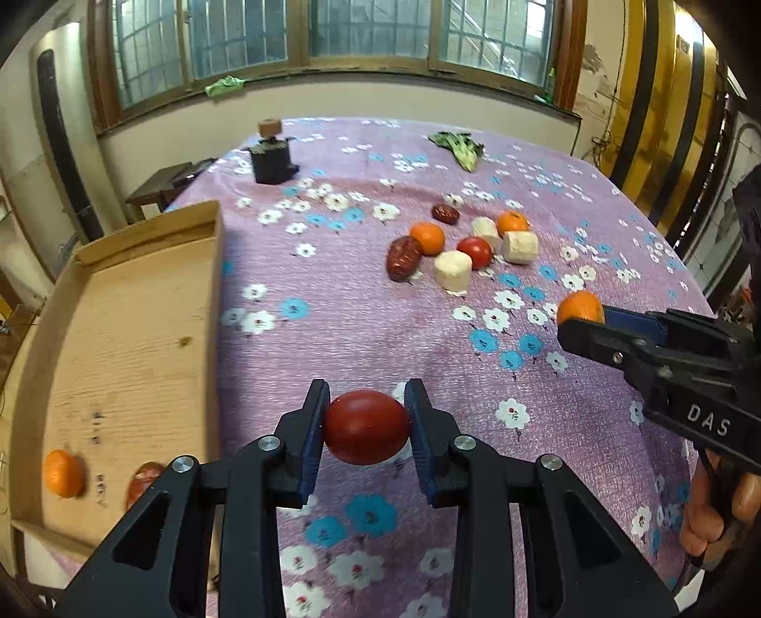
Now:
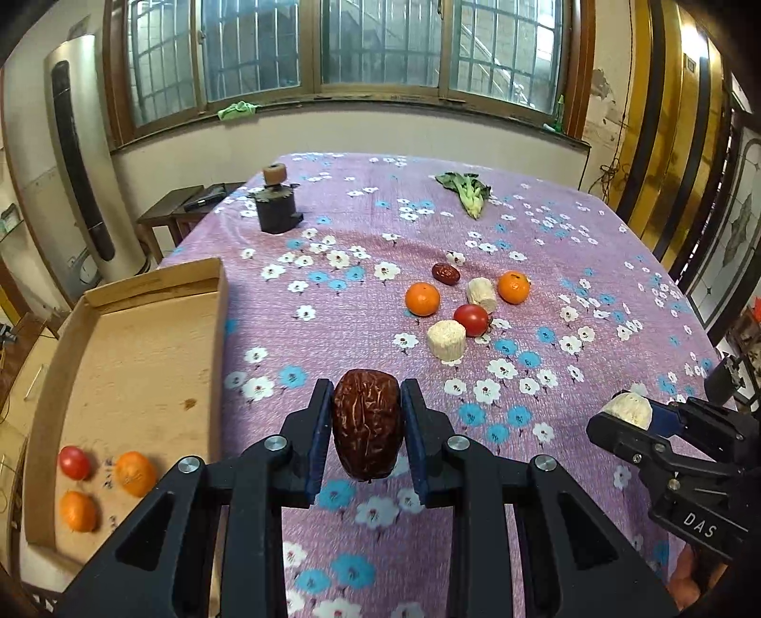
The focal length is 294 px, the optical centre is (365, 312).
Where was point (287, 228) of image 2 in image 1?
[282, 179]
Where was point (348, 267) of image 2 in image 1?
[347, 209]
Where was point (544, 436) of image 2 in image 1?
[558, 365]
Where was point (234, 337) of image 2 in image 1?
[232, 277]
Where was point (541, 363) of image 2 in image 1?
[545, 298]
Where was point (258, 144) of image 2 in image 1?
[246, 117]
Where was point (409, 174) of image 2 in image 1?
[401, 134]
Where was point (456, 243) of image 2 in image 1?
[453, 191]
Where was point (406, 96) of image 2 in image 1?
[395, 67]
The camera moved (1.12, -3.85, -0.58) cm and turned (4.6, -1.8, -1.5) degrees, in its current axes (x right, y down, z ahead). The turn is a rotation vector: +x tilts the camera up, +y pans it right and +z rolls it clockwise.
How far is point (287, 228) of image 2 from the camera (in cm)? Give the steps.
In image 1: (282, 179)
Lens distortion: too large to triangulate
Estimated depth: about 38.7 cm
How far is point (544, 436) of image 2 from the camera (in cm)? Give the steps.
In image 1: (558, 365)
Lens distortion: too large to triangulate
Estimated depth: about 18.6 cm
